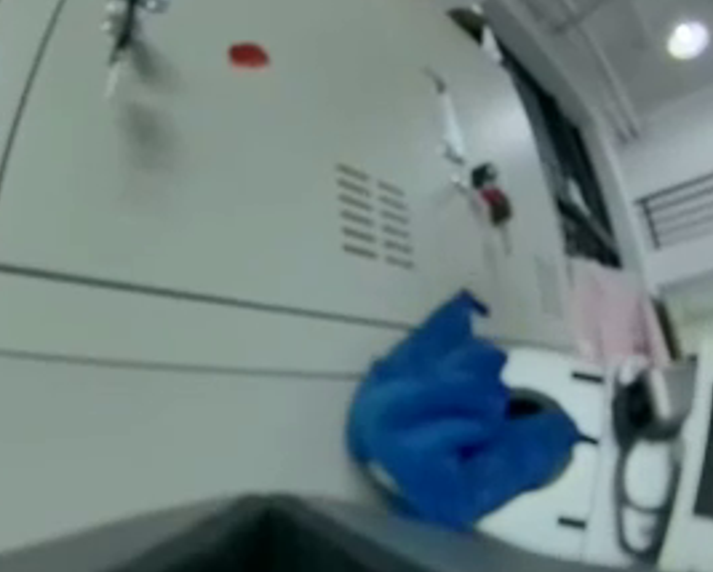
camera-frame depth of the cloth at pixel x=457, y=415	6.0 in.
